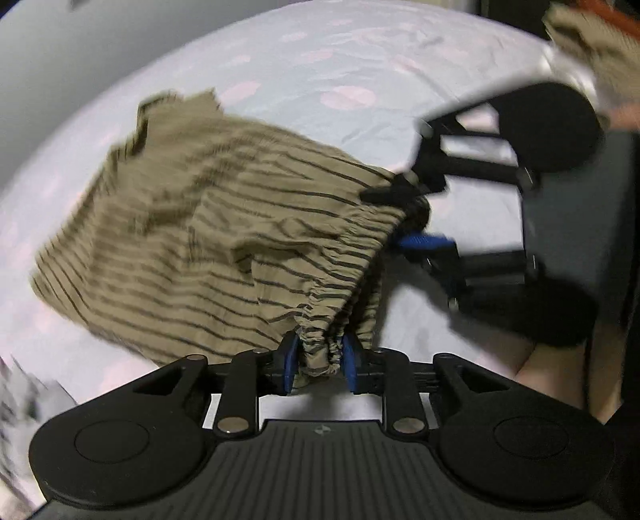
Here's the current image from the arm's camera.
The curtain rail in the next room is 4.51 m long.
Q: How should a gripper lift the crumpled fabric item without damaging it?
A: Pinch the gathered edge and lift gently
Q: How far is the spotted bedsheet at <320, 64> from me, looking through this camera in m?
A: 0.410 metres.
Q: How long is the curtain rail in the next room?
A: The curtain rail in the next room is 4.51 m long.
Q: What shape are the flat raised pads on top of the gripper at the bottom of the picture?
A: The pads are round, like discs.
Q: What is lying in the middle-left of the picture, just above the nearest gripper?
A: A striped garment
